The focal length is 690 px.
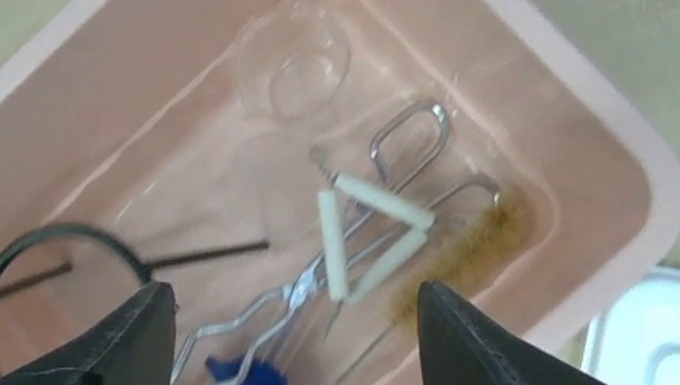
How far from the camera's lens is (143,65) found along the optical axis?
0.313 meters

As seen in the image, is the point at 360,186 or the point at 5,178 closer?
the point at 5,178

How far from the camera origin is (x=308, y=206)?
387 millimetres

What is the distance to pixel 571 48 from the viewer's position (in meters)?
0.244

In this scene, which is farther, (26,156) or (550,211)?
(550,211)

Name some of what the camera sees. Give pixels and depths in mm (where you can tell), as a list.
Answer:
- bristle brush (443, 252): 363 mm
- wire triangle (379, 200)
- pink tub (633, 165): 243 mm
- clear funnel (303, 86)

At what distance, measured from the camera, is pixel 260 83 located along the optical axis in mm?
387

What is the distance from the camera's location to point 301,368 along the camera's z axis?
369mm

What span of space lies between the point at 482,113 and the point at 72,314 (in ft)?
0.846

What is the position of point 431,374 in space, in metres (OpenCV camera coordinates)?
(0.017, 0.035, 0.130)

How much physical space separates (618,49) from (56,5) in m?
0.330

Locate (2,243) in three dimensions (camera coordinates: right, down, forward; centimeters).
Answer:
(-16.7, 2.5, 32.9)

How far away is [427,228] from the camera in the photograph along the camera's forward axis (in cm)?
36.4

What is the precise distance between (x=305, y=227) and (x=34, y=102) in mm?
163

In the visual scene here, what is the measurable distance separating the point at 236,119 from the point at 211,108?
0.053ft

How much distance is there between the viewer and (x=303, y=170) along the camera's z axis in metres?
0.389

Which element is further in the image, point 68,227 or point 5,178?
point 5,178

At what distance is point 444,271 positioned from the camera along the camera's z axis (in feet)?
1.177
